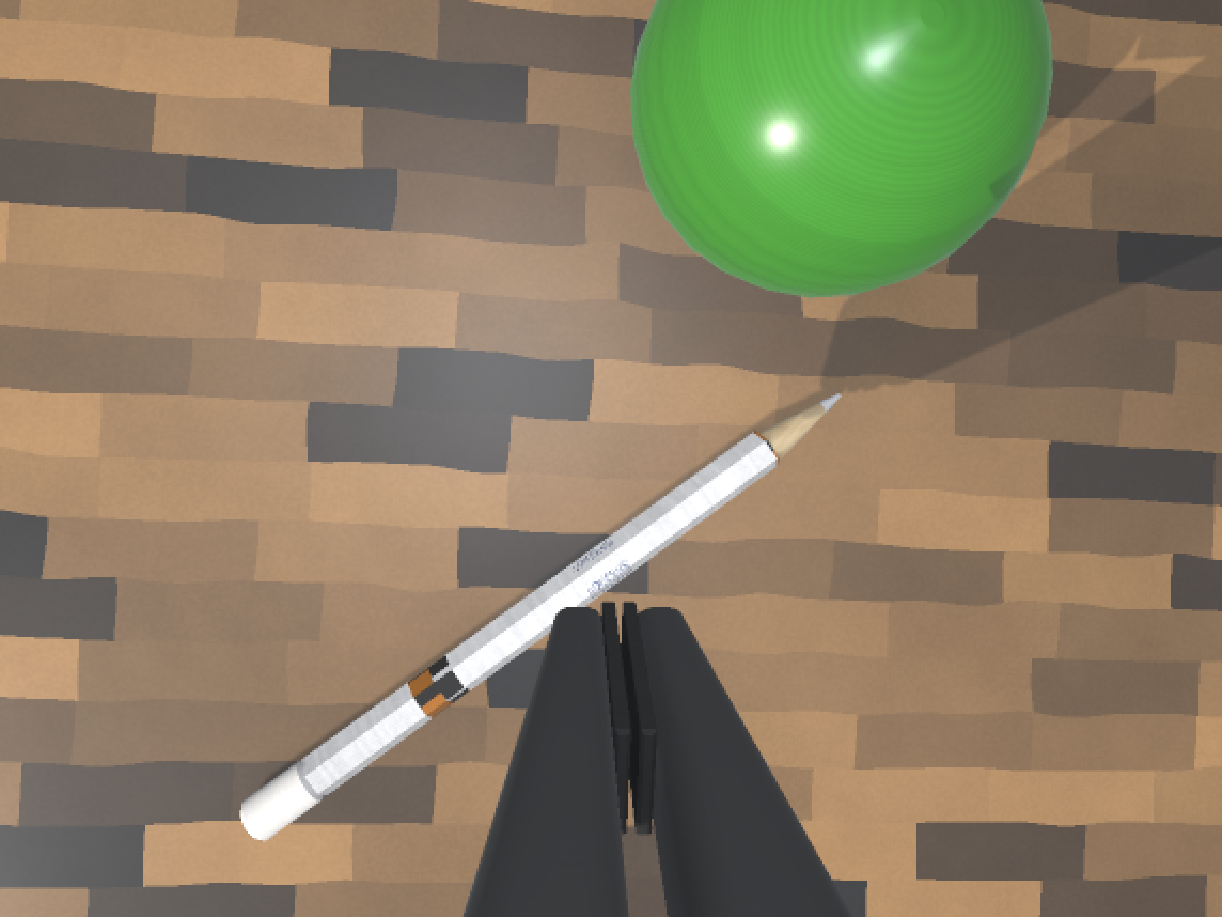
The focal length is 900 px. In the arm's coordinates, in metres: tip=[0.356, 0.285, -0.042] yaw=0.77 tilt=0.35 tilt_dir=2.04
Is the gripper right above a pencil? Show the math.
Pencil: at (522, 625)
Spot straight below the gripper: (576, 587)
Gap right in the image ≈ -0.011 m
Gap up in the image ≈ -0.007 m
Image right, in the arm's axes = (cos(yaw), sin(yaw)) = (cos(0.77), sin(0.77)) = (0.718, 0.696)
Image up, in the arm's axes = (-sin(yaw), cos(yaw)) = (-0.696, 0.718)
Move = gap right * image right + gap up * image up = -0.011 * (0.718, 0.696) + (-0.007) * (-0.696, 0.718) = (-0.003, -0.013) m
New position = tip + move = (0.356, 0.285) + (-0.003, -0.013) = (0.353, 0.272) m
Distance to move = sqrt((-0.003)^2 + (-0.013)^2) = 0.013 m
Lined up (within 0.02 m)? 0.013 < 0.02, so yes
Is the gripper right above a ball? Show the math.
Ball: at (840, 86)
Spot straight below the gripper: (576, 587)
Gap right in the image ≈ 0.027 m
Gap up in the image ≈ 0.078 m
Image right, in the arm's axes = (cos(yaw), sin(yaw)) = (cos(0.77), sin(0.77)) = (0.718, 0.696)
Image up, in the arm's axes = (-sin(yaw), cos(yaw)) = (-0.696, 0.718)
Move = gap right * image right + gap up * image up = 0.027 * (0.718, 0.696) + 0.078 * (-0.696, 0.718) = (-0.035, 0.075) m
New position = tip + move = (0.356, 0.285) + (-0.035, 0.075) = (0.321, 0.360) m
Distance to move = sqrt((-0.035)^2 + 0.075^2) = 0.083 m
Lined up (within 0.02 m)? 0.083 >= 0.02, so no
